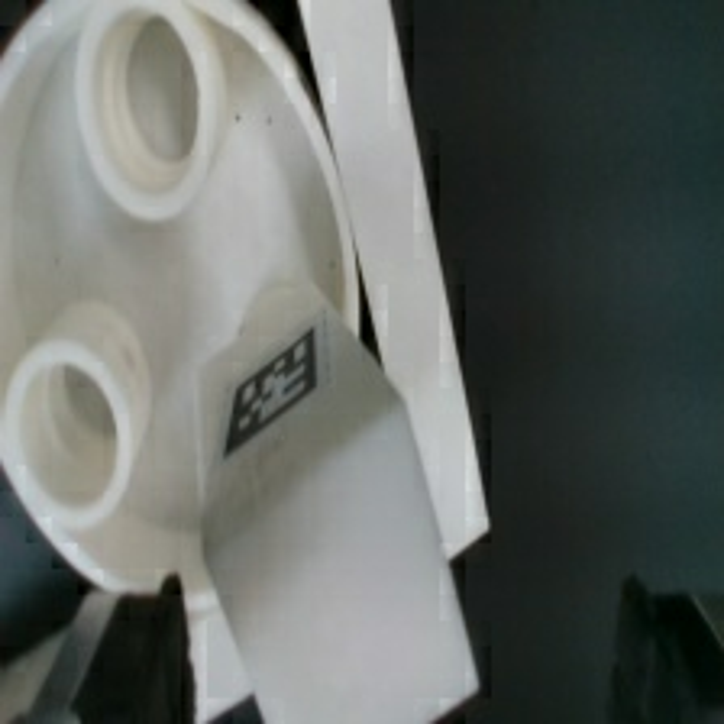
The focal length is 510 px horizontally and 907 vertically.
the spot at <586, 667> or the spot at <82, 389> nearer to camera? the spot at <82, 389>
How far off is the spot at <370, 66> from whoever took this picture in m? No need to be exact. approx. 0.13 m
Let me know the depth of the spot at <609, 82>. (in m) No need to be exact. approx. 0.16 m
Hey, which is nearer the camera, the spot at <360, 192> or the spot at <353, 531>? the spot at <353, 531>
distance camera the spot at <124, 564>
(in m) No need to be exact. approx. 0.16 m
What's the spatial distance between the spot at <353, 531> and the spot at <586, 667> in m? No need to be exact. approx. 0.17 m
